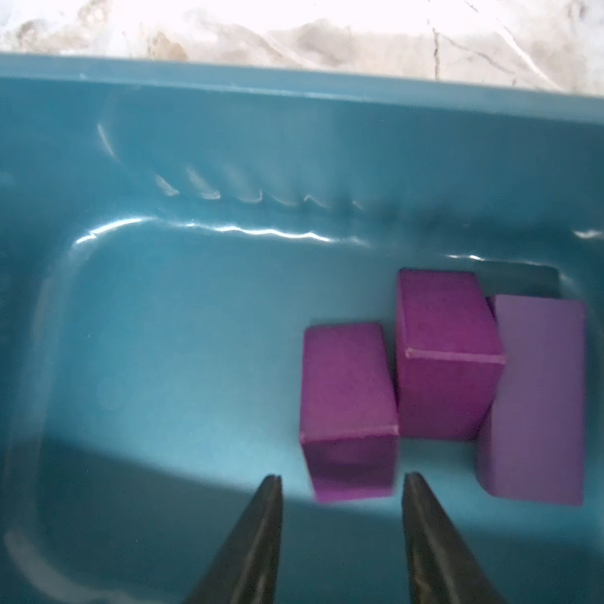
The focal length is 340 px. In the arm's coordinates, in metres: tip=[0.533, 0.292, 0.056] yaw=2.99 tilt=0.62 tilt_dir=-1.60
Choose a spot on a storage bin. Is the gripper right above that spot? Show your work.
Storage bin: at (233, 158)
Where the gripper would land: (348, 478)
Gap right in the picture ≈ -0.033 m
Gap up in the picture ≈ 0.089 m
Picture right, in the arm's axes = (cos(yaw), sin(yaw)) = (cos(2.99), sin(2.99)) = (-0.989, 0.151)
Picture up, in the arm's axes = (-sin(yaw), cos(yaw)) = (-0.151, -0.989)
Move = gap right * picture right + gap up * picture up = -0.033 * (-0.989, 0.151) + 0.089 * (-0.151, -0.989) = (0.019, -0.093) m
Target = tip + move = (0.533, 0.292) + (0.019, -0.093) = (0.552, 0.199) m
Length of the move = sqrt(0.019^2 + (-0.093)^2) = 0.095 m
Lined up (within 0.02 m)? 0.095 >= 0.02, so no
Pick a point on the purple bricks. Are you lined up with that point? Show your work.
Purple bricks: at (447, 354)
Where the gripper would land: (348, 478)
Gap right in the picture ≈ 0.029 m
Gap up in the picture ≈ 0.037 m
Picture right, in the arm's axes = (cos(yaw), sin(yaw)) = (cos(2.99), sin(2.99)) = (-0.989, 0.151)
Picture up, in the arm's axes = (-sin(yaw), cos(yaw)) = (-0.151, -0.989)
Move = gap right * picture right + gap up * picture up = 0.029 * (-0.989, 0.151) + 0.037 * (-0.151, -0.989) = (-0.034, -0.032) m
Target = tip + move = (0.533, 0.292) + (-0.034, -0.032) = (0.499, 0.260) m
Length of the move = sqrt((-0.034)^2 + (-0.032)^2) = 0.047 m
Lined up (within 0.02 m)? 0.047 >= 0.02, so no
